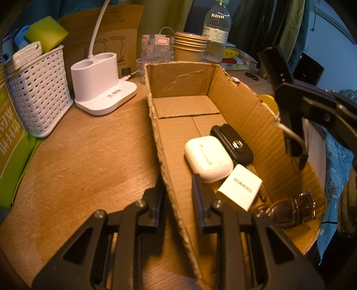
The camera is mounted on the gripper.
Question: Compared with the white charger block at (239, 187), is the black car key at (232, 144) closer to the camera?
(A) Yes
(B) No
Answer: B

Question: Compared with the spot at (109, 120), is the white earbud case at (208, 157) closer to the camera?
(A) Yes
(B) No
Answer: A

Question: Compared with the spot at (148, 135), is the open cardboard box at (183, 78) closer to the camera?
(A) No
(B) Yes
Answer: A

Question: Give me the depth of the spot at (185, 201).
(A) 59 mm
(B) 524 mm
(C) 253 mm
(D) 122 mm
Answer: D

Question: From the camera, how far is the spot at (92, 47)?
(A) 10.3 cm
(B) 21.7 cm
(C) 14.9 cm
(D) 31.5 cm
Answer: C

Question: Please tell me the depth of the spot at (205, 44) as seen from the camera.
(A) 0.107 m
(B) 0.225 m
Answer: B

